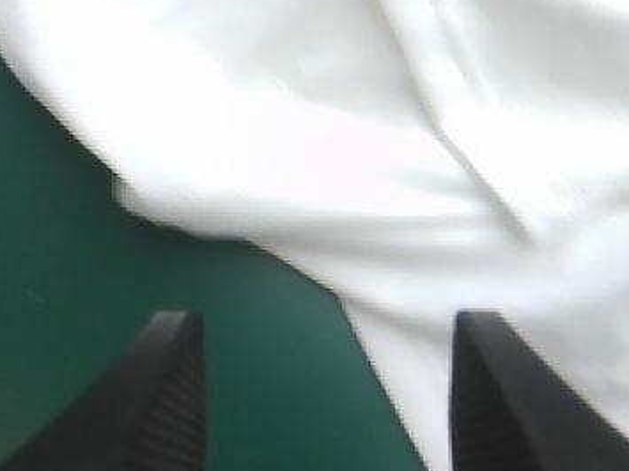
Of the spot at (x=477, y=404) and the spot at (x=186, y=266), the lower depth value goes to the spot at (x=477, y=404).
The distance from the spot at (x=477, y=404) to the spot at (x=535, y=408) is 1.4cm.
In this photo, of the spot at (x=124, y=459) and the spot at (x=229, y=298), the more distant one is the spot at (x=229, y=298).
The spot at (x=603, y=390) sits 27.6cm from the camera.
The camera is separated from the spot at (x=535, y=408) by 9.2cm.
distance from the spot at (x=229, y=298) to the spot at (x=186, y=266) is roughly 1.7cm
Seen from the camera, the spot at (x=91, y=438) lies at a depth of 8.7cm.
